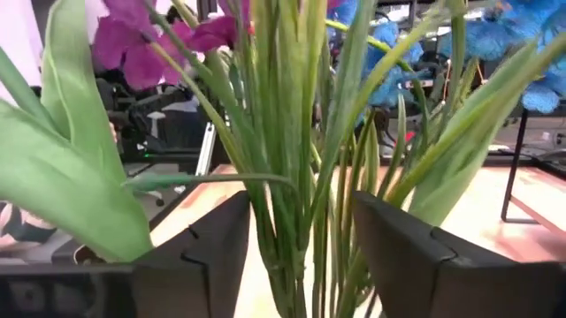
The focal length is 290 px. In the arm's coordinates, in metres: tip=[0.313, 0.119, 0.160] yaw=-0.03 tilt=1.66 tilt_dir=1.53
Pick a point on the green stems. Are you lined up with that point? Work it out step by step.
Green stems: pixel (296, 203)
Going straight down, the gripper lands at: (309, 205)
Error right in the image ≈ -0.005 m
Error up in the image ≈ 0.001 m
Image right, in the arm's axes = (cos(yaw), sin(yaw)) = (cos(-0.03), sin(-0.03)) = (1.000, -0.030)
Image up, in the arm's axes = (-sin(yaw), cos(yaw)) = (0.030, 1.000)
Move = error right · image right + error up · image up = -0.005 · (1.000, -0.030) + 0.001 · (0.030, 1.000) = (-0.005, 0.001) m
New position = tip + move = (0.313, 0.119) + (-0.005, 0.001) = (0.308, 0.120) m
Length of the move = √((-0.005)² + 0.001²) = 0.005 m
Lined up (within 0.02 m)? 0.005 < 0.02, so yes
